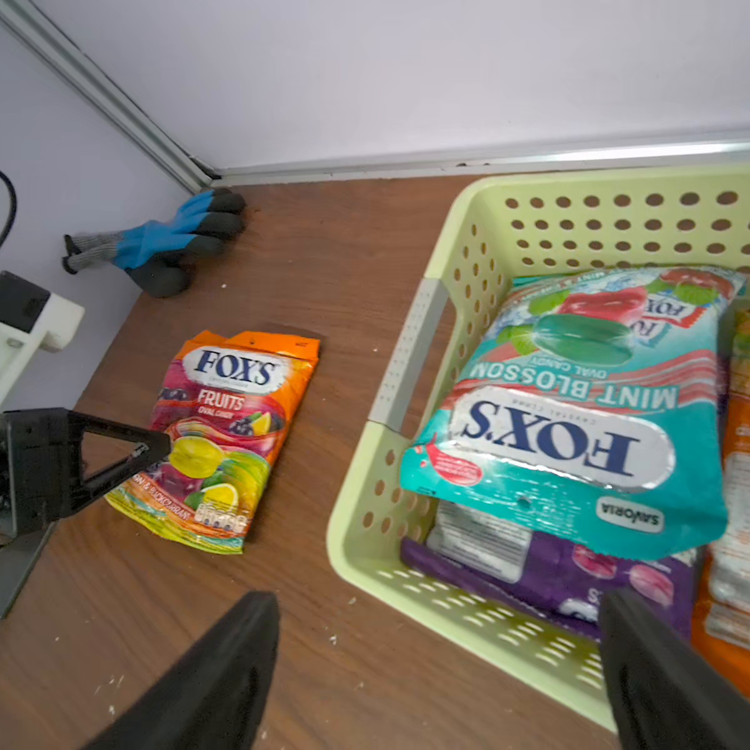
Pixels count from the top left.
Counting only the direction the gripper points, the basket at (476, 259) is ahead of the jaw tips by 20.1 centimeters.
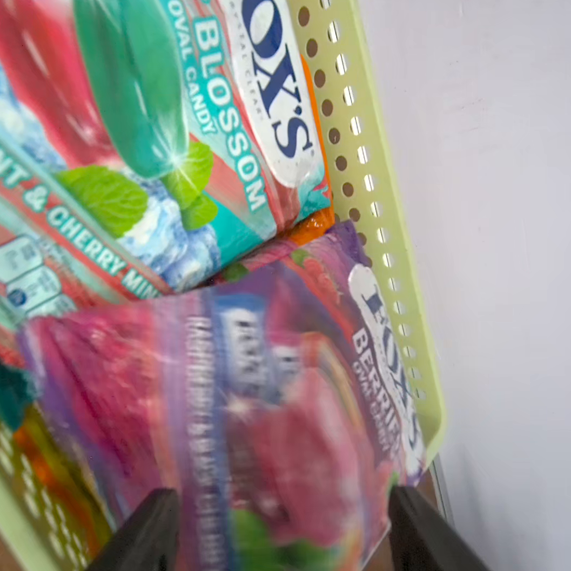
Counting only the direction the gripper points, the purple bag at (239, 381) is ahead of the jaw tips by 3.6 centimeters.
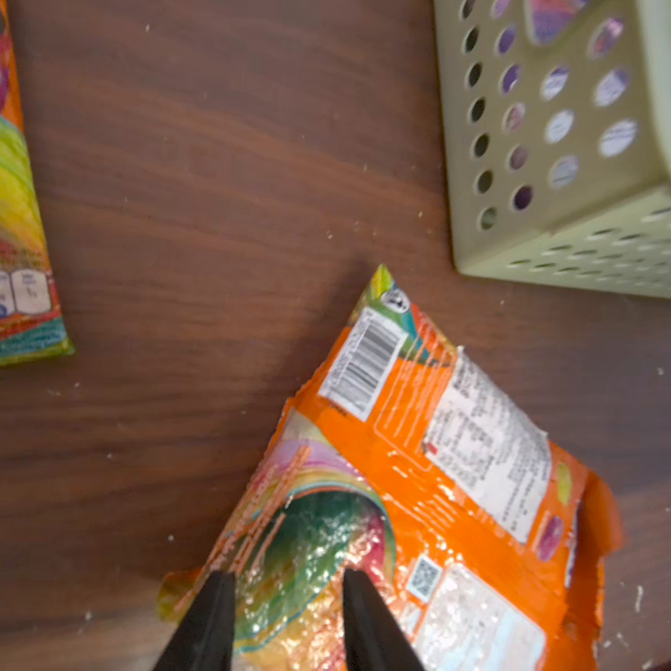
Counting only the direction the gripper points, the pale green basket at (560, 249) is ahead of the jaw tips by 8.4 centimeters.
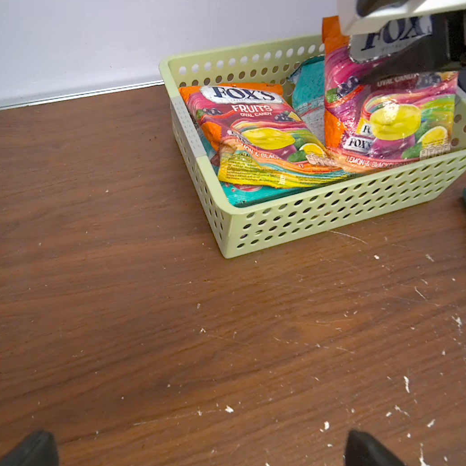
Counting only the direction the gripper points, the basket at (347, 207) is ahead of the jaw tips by 23.2 centimeters.
